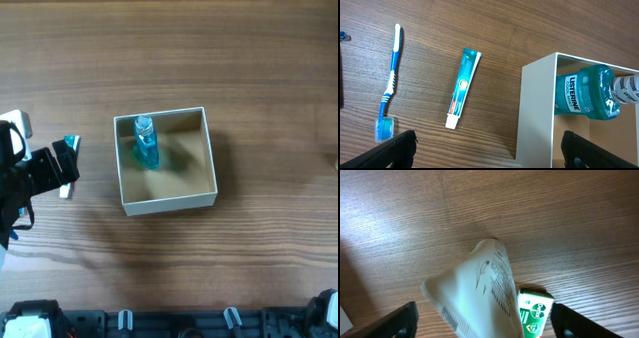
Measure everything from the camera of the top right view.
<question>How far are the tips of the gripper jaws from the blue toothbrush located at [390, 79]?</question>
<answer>It measures 212 mm.</answer>
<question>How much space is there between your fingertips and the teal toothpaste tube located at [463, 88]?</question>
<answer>Approximately 170 mm.</answer>
